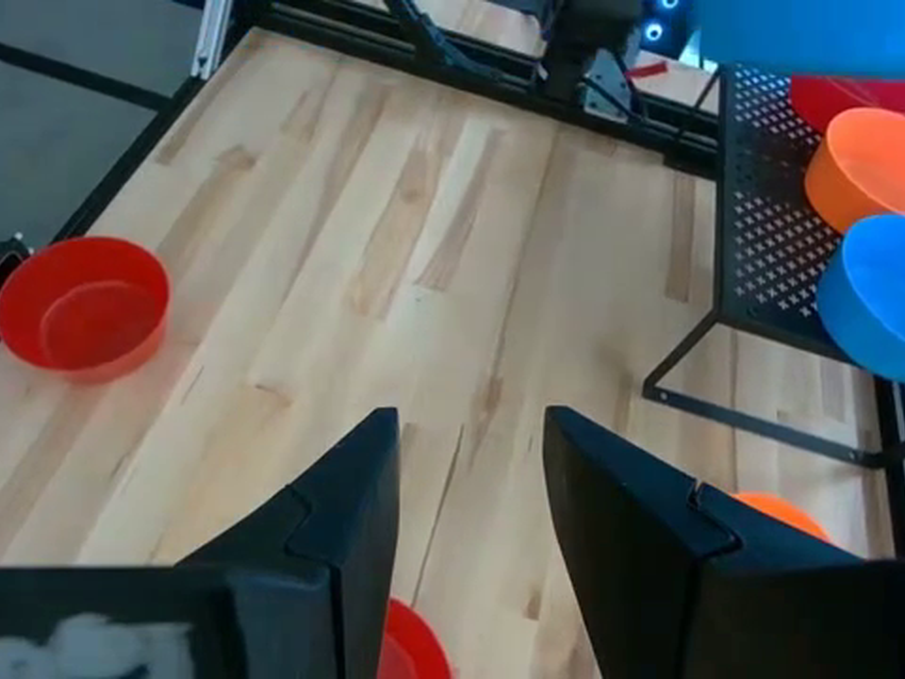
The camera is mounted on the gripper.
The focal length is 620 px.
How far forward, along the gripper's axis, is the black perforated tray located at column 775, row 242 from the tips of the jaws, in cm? 35.5 centimetres.
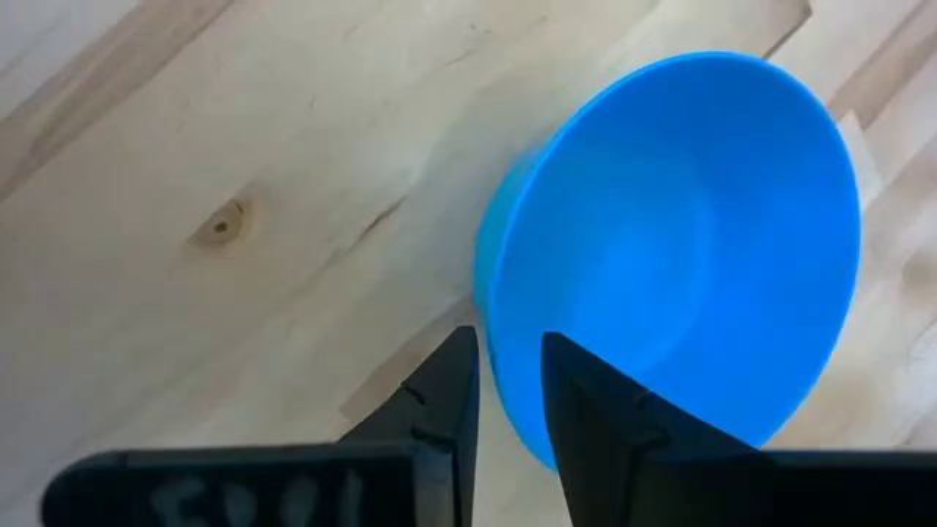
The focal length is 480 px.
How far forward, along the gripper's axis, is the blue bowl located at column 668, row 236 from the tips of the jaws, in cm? 6.5 centimetres.
